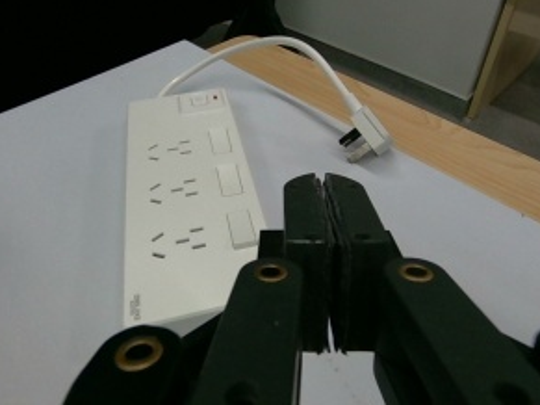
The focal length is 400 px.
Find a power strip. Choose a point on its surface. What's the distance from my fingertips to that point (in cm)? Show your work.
Where the fingertips would meet: at (317, 205), depth ≈ 11.2 cm
Power strip: at (182, 203), depth ≈ 25.9 cm
Ahead = object depth - fingertip depth = 25.9 - 11.2 = 14.7 cm
Right of the fingertips ≈ -7.4 cm
Down from the fingertips ≈ 0.7 cm
Distance = √(ahead² + right² + down²) = √(14.7² + (-7.4)² + 0.7²) = 16.5 cm
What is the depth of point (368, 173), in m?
0.31
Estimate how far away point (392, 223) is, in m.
0.28
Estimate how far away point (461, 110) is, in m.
1.40
